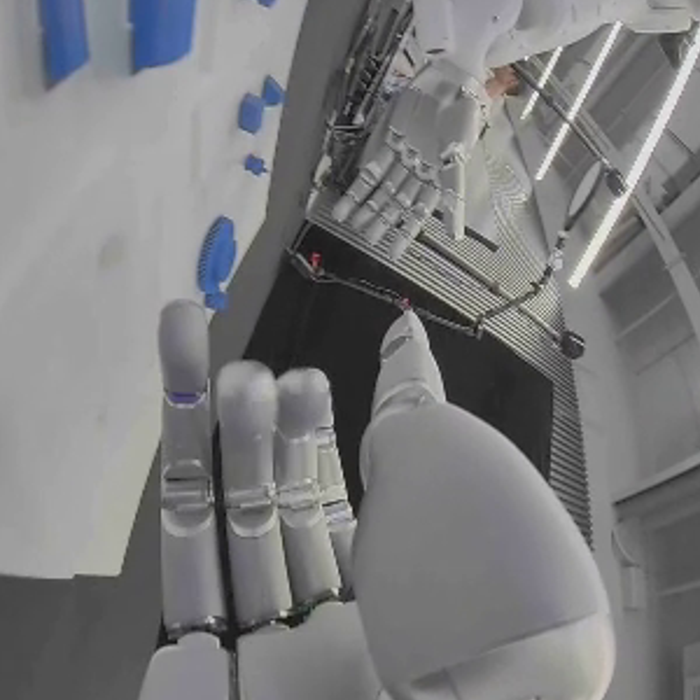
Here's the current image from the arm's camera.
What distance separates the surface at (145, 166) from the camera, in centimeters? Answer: Approximately 15.0 centimeters.
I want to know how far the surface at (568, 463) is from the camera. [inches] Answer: Its depth is about 52.4 inches.
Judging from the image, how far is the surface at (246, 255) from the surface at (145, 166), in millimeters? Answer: Approximately 318 millimeters.
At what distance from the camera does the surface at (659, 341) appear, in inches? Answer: Roughly 77.8 inches from the viewpoint.
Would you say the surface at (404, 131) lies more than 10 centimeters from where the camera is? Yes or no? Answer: yes
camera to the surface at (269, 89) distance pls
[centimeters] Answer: The surface at (269, 89) sits about 24.7 centimeters away.
